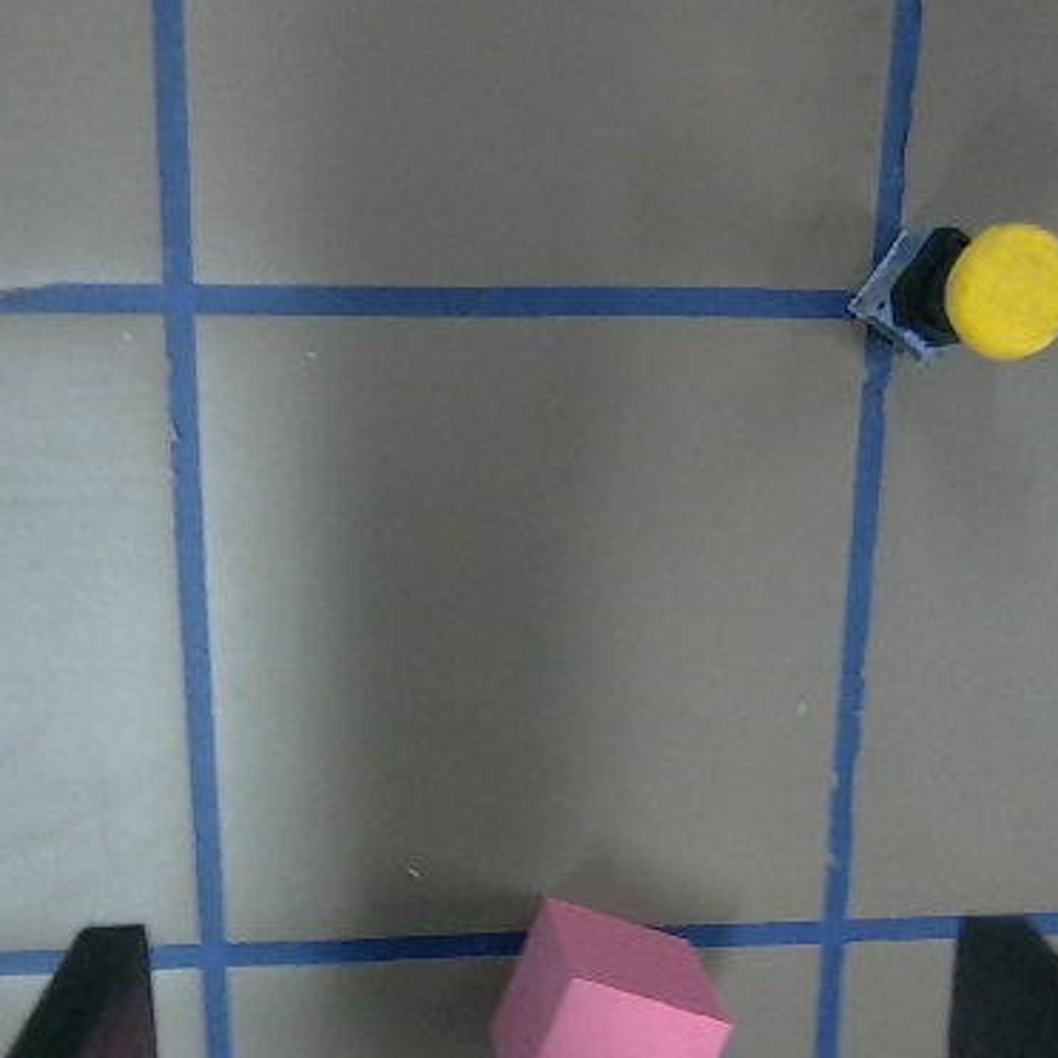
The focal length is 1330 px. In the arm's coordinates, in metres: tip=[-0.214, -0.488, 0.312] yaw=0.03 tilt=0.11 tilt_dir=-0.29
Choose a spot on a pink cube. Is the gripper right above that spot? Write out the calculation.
Pink cube: at (612, 1025)
Going straight down, the gripper lands at: (418, 522)
Gap right in the image ≈ 0.058 m
Gap up in the image ≈ -0.164 m
Image right, in the arm's axes = (cos(yaw), sin(yaw)) = (cos(0.03), sin(0.03)) = (1.000, 0.030)
Image up, in the arm's axes = (-sin(yaw), cos(yaw)) = (-0.030, 1.000)
Move = gap right × image right + gap up × image up = 0.058 × (1.000, 0.030) + (-0.164) × (-0.030, 1.000) = (0.063, -0.162) m
Target = tip + move = (-0.214, -0.488) + (0.063, -0.162) = (-0.151, -0.650) m
Length of the move = √(0.063² + (-0.162)²) = 0.174 m
Lined up (within 0.02 m)? 0.174 ≥ 0.02, so no
